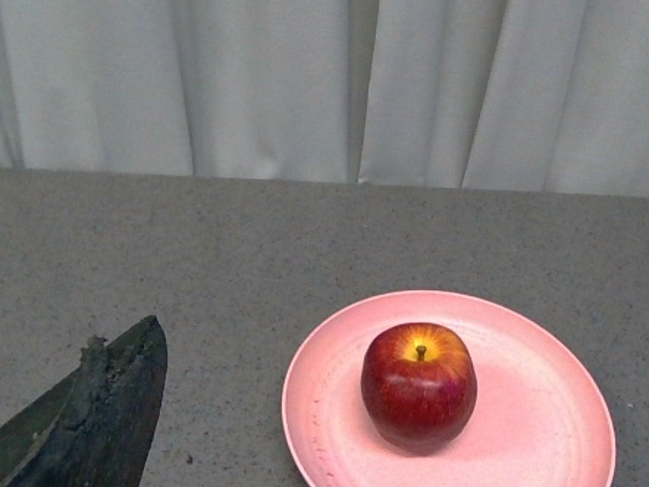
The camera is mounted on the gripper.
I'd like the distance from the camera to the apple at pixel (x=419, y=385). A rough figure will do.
14 inches
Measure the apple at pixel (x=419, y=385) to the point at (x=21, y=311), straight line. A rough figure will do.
14 inches
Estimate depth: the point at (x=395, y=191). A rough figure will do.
28 inches
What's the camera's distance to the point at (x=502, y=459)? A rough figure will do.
16 inches
